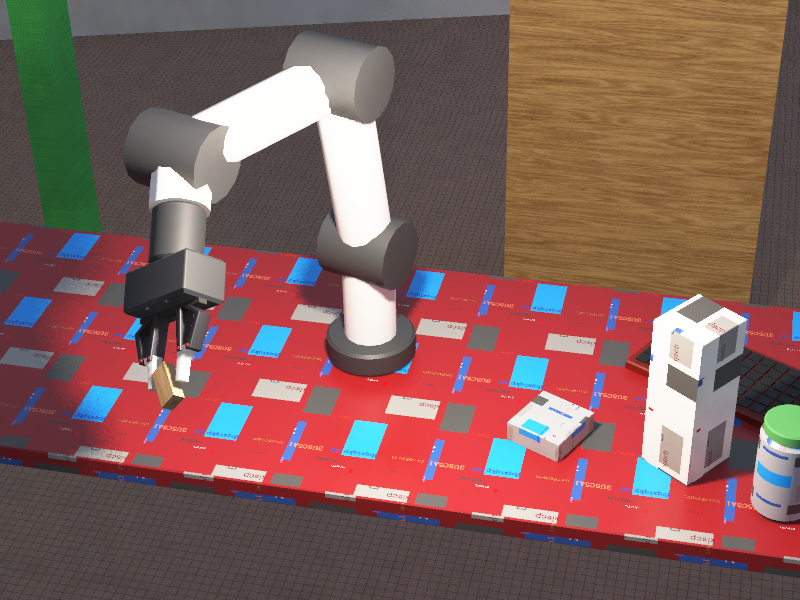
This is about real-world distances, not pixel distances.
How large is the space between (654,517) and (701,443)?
0.11m

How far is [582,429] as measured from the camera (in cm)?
189.8

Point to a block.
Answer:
(167,386)

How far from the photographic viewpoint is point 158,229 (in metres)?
1.70

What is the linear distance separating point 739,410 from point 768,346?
172 mm

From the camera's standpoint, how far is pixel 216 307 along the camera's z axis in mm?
2171

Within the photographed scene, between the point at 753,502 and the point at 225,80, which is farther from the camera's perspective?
the point at 225,80

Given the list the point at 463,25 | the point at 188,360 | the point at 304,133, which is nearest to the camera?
the point at 188,360

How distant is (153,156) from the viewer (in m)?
1.72

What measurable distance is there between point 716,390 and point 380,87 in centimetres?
53.1

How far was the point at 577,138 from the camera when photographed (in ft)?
11.05

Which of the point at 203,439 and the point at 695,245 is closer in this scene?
the point at 203,439

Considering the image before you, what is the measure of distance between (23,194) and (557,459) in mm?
2807

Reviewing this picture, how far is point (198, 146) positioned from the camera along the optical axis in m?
1.69

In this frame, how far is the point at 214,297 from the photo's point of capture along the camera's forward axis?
1663mm

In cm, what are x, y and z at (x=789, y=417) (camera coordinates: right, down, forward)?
(44.5, 13.4, 173.4)

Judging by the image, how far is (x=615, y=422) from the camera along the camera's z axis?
1.94 metres

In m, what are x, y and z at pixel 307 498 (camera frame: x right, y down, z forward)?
(-0.113, 0.242, 1.848)
